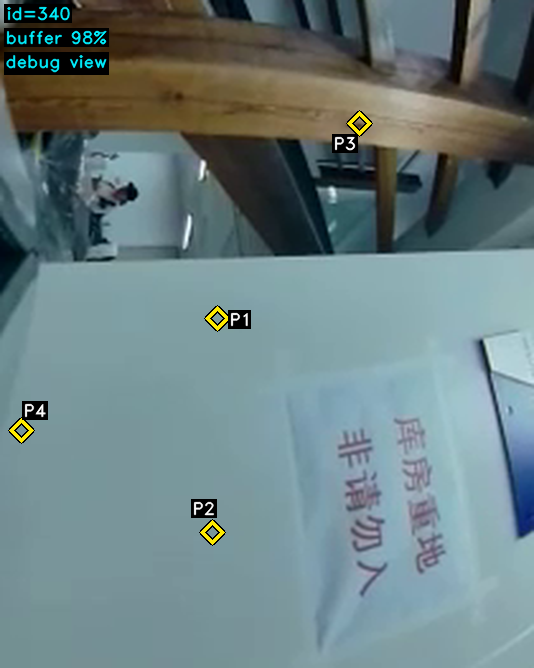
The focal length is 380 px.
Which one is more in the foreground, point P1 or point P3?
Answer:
point P1
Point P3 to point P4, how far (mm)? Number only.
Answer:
712
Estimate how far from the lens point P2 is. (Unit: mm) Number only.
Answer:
364
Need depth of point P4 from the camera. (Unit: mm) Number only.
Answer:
331
